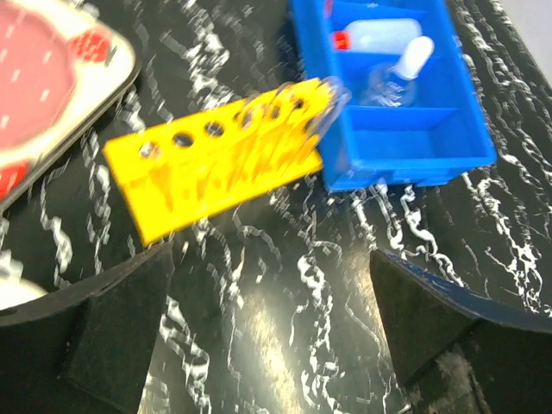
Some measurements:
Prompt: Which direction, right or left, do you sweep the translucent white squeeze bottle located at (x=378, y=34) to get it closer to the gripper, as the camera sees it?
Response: left

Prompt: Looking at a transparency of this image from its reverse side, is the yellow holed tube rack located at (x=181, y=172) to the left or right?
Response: right

